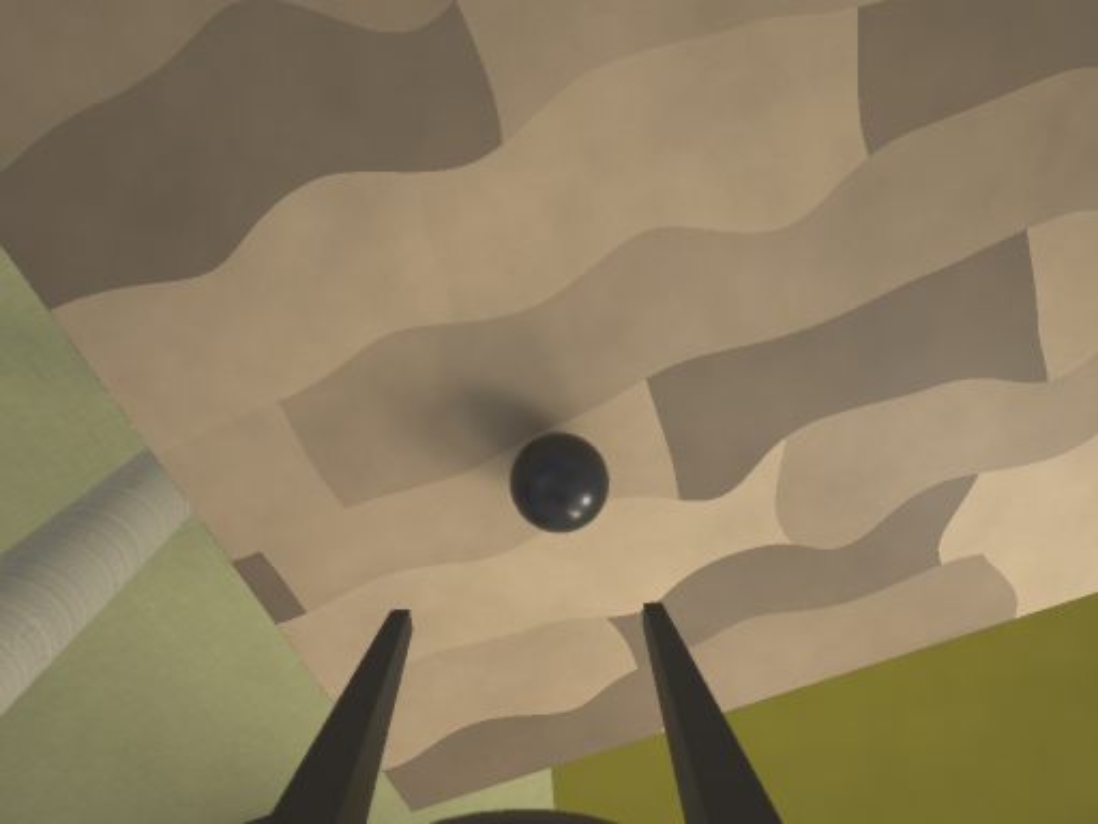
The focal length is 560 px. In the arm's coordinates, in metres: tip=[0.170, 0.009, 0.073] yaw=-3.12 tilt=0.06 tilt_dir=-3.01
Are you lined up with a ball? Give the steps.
Ball: at (558, 483)
Going straight down, the gripper lands at: (520, 499)
Error right in the picture ~ 0.013 m
Error up in the picture ~ 0.009 m
Picture right, in the arm's axes = (cos(yaw), sin(yaw)) = (cos(-3.12), sin(-3.12)) = (-1.000, -0.022)
Picture up, in the arm's axes = (-sin(yaw), cos(yaw)) = (0.022, -1.000)
Move = error right * picture right + error up * picture up = 0.013 * (-1.000, -0.022) + 0.009 * (0.022, -1.000) = (-0.013, -0.009) m
New position = tip + move = (0.170, 0.009) + (-0.013, -0.009) = (0.157, 0.000) m
Distance to move = sqrt((-0.013)**2 + (-0.009)**2) = 0.016 m
Lined up (within 0.02 m)? 0.016 < 0.02, so yes
